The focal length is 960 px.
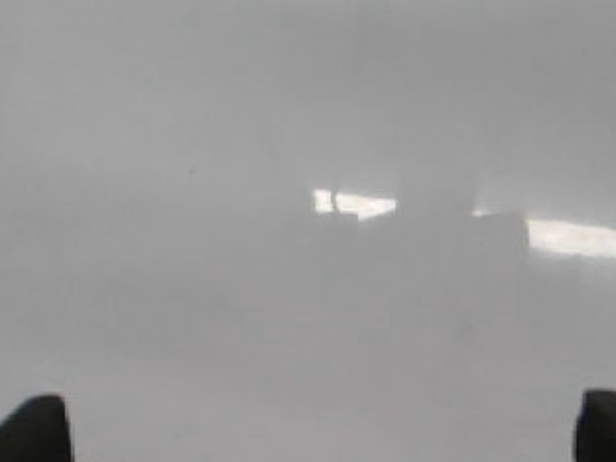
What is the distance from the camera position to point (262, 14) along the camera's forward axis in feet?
0.90

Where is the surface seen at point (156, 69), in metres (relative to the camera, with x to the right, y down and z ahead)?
(-0.044, -0.047, 0.280)

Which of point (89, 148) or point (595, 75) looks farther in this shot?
point (89, 148)

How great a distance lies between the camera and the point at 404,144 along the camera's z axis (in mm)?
272

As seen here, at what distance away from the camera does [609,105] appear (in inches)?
10.40

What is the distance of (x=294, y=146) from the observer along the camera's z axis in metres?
0.28

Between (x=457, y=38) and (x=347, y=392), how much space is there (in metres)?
0.11

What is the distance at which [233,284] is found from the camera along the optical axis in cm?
28.2

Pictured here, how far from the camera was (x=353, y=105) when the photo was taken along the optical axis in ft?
0.90

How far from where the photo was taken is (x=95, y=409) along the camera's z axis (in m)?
0.29

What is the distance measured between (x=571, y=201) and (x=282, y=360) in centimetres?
9.5

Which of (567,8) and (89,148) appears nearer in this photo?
(567,8)

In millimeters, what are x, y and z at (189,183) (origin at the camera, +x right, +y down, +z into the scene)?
(-34, -14, 281)

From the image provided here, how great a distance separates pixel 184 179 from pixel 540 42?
0.357ft

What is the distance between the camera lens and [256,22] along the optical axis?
10.82 inches

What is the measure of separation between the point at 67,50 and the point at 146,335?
0.09 m

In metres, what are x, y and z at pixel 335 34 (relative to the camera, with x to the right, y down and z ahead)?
(0.008, -0.056, 0.272)

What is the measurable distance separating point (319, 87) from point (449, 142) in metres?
0.04

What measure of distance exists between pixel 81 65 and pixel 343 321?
0.11 m

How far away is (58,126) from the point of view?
0.936 feet
